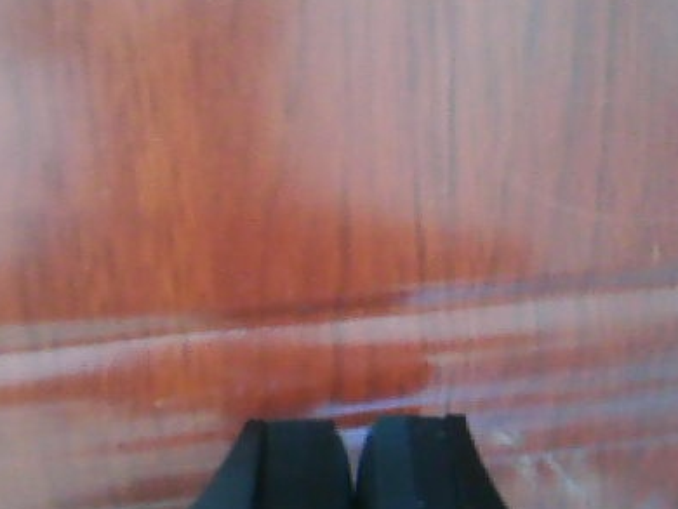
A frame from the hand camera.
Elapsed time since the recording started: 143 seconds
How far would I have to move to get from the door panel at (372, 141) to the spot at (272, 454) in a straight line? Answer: It comes to 0.045 meters.
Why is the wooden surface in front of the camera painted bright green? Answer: The wooden surface isn't green; it is reddish-brown with visible grain.
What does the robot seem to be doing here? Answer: moving up close to a wooden surface
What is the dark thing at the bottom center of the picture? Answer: a pair of black gripper fingers
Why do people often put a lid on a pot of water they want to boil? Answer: The lid keeps heat in, so the water boils sooner.
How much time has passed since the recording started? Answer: 143 seconds have passed since the recording started.
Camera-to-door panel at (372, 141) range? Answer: About 0.120 meters from the camera.
